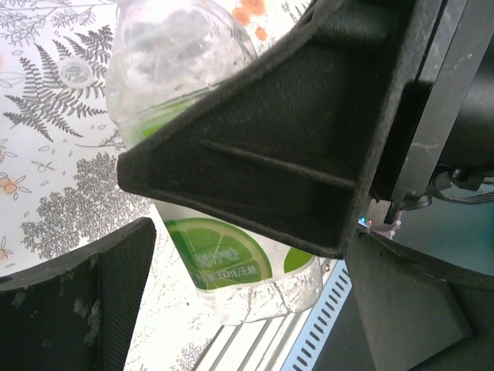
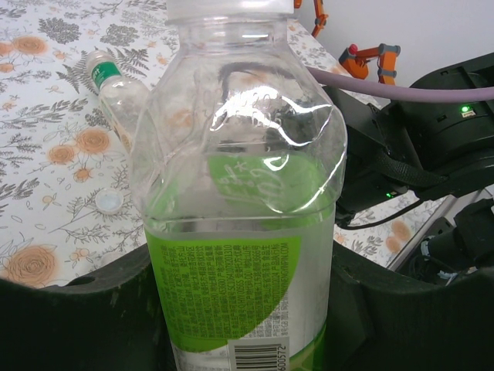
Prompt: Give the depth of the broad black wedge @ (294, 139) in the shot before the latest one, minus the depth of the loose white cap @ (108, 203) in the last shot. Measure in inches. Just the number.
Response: -10.4

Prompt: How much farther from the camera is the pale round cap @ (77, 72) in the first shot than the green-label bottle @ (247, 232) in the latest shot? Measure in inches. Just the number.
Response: 10.3

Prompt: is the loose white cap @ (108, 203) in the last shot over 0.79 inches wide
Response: yes

